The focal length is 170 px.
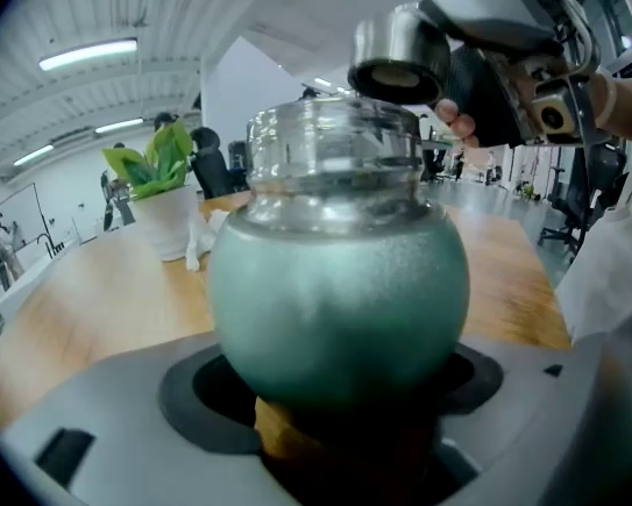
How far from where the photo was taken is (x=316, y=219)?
6.8 cm

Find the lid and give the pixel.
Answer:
(397, 58)

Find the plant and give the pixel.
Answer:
(153, 172)

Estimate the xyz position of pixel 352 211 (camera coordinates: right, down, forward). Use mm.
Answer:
(14, -16, 66)

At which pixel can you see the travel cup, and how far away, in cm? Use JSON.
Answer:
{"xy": [341, 282], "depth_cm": 5.8}

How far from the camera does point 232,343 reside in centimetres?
7.4

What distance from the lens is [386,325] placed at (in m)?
0.056

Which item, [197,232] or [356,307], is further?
[197,232]

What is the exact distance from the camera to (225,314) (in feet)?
0.239

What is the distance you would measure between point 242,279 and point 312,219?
0.036 m

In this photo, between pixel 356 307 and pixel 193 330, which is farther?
pixel 193 330

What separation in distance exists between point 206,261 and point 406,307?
24.9cm

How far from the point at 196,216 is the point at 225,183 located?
3.276ft

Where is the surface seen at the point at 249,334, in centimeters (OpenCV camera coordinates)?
(-2.7, 3.2, 6.6)

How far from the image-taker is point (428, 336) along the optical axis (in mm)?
59

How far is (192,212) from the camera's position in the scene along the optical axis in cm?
23.0

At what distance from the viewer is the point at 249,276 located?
0.215 feet

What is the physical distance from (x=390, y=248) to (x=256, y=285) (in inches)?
2.00

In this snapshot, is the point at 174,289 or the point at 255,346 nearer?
the point at 255,346

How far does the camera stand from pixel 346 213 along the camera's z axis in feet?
0.217
